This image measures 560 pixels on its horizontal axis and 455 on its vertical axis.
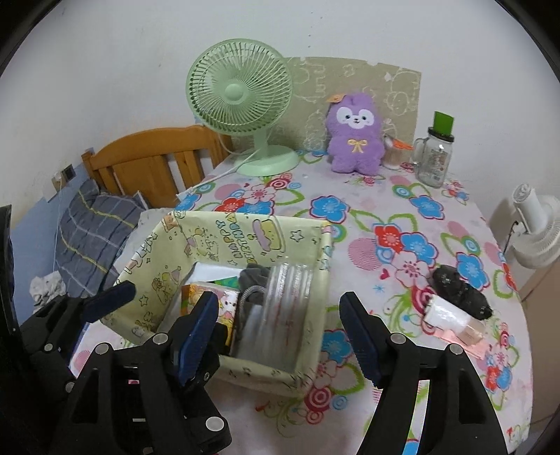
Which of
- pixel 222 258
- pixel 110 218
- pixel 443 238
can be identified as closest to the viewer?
pixel 222 258

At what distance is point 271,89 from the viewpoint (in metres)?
0.33

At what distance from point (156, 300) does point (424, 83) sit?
0.74m

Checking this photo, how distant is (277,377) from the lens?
0.11 m

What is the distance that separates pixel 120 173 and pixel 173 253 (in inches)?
36.19

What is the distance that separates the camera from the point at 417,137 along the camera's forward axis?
47.4 centimetres

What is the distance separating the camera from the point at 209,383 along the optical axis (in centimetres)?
18.6

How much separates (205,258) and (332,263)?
0.17 m

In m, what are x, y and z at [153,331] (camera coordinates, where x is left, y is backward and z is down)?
(0.151, -0.212, 0.112)

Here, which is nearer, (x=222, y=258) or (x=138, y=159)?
(x=222, y=258)

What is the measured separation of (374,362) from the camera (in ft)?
0.22

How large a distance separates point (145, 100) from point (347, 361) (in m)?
0.93

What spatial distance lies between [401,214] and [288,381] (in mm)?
363

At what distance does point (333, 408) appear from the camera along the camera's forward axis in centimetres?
15.9

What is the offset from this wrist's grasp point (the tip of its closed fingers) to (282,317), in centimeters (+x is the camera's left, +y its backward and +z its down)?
(-0.3, -5.6, 3.4)

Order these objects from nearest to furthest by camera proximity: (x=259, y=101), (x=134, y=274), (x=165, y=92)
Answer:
(x=134, y=274) → (x=259, y=101) → (x=165, y=92)

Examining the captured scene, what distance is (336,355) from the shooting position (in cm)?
20.2

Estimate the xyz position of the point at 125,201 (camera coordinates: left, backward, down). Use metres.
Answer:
(0.689, -0.787, -0.176)

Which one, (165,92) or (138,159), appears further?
(138,159)

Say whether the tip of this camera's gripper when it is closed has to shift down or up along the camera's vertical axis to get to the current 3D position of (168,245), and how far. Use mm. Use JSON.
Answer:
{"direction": "up", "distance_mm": 30}

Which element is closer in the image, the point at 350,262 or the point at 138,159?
the point at 350,262

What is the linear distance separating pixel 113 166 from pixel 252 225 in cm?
102.7

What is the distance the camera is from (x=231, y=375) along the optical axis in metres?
0.11

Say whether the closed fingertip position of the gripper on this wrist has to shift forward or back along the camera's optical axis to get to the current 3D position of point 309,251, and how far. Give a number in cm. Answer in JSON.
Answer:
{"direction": "forward", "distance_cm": 10.0}

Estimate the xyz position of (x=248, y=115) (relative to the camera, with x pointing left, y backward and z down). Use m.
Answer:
(0.058, -0.368, -0.242)

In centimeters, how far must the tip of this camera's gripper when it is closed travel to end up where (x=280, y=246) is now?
10.9

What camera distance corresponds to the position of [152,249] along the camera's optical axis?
21.7cm
